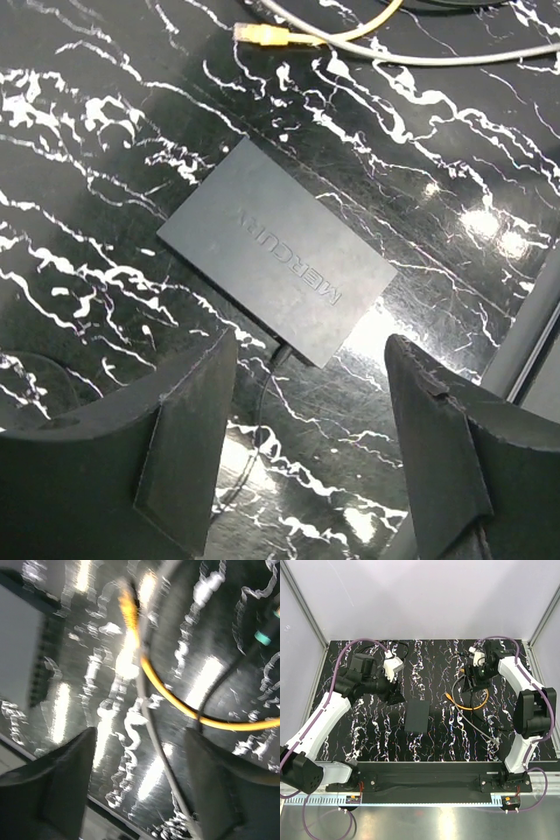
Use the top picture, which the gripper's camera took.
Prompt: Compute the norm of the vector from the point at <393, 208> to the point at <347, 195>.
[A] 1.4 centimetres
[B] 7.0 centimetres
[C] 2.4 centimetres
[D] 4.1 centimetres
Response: D

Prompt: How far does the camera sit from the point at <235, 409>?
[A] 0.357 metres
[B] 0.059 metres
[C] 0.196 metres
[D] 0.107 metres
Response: A

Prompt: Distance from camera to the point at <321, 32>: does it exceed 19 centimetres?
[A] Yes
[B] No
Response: A

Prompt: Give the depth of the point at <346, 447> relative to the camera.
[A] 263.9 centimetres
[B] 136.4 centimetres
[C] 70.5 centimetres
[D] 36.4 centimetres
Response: D

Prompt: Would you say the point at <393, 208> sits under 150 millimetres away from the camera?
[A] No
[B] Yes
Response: A

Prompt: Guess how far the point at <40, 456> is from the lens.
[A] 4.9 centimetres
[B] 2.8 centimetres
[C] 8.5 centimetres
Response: A

